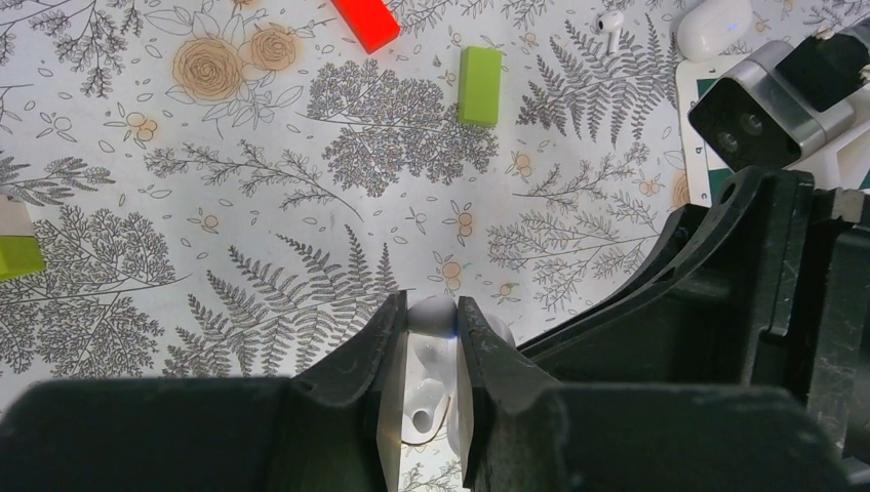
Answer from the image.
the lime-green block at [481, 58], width 0.027 m
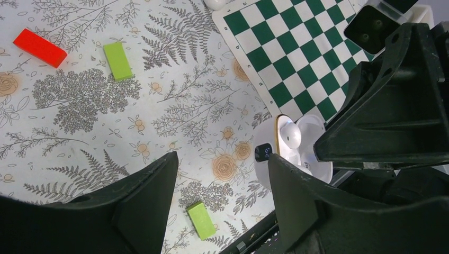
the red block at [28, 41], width 0.024 m
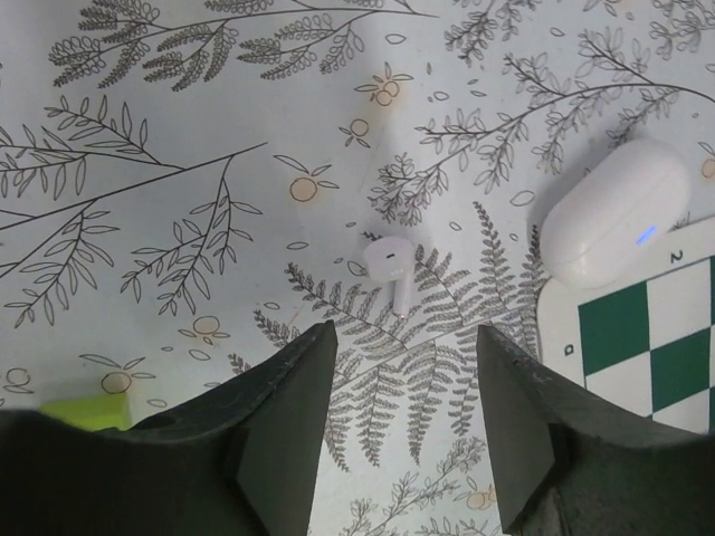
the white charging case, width 0.035 m
